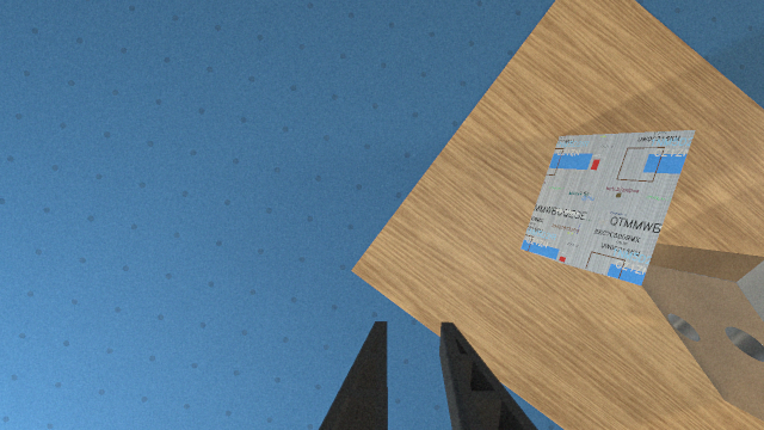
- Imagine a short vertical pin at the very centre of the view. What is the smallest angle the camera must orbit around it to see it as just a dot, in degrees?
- 4 degrees
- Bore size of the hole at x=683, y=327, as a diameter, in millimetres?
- 37 mm
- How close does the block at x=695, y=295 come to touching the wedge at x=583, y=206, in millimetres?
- 69 mm
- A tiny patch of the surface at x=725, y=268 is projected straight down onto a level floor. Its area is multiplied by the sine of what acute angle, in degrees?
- 0 degrees
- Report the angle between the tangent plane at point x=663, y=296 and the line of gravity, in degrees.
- 0 degrees
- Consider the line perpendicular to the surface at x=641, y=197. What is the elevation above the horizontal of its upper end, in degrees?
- 21 degrees
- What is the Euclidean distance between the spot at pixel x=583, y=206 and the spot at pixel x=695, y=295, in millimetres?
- 135 mm
